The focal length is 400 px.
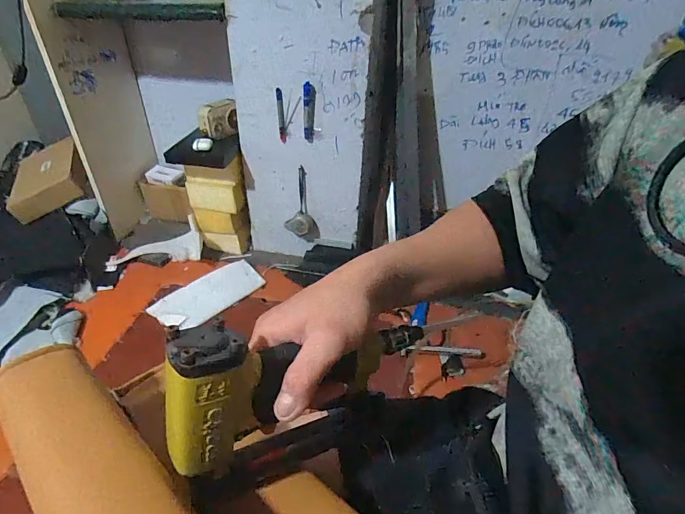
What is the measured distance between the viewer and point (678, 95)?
0.820 feet

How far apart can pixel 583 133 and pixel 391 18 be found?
879mm

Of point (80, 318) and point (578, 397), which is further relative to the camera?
point (80, 318)

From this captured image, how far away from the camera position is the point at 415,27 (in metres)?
1.03

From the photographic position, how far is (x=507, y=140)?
113.5 centimetres

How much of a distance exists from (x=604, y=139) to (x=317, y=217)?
0.83m

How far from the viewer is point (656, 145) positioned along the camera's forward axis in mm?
251

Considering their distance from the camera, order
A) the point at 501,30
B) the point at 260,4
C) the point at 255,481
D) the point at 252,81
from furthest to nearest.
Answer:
the point at 501,30 > the point at 252,81 > the point at 260,4 > the point at 255,481

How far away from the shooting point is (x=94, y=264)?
1.07m

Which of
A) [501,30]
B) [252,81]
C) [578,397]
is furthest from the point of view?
[501,30]

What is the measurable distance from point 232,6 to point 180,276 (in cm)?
69.0

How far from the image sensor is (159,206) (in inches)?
48.92

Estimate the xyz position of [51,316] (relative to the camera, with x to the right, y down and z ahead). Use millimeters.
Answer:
(-734, 149, 943)

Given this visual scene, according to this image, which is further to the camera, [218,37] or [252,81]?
[218,37]

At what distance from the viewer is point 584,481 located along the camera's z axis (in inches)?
10.69

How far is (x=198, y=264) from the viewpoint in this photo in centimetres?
112.2

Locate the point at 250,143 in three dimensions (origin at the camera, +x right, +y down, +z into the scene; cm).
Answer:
(-23.9, -29.0, 99.5)

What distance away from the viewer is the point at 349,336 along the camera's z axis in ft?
0.94

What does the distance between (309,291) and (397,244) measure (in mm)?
97

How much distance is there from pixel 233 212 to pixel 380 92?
503 millimetres

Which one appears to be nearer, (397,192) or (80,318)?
(80,318)

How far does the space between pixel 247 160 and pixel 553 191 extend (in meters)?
0.82

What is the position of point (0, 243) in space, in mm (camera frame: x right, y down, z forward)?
(-929, -37, 997)
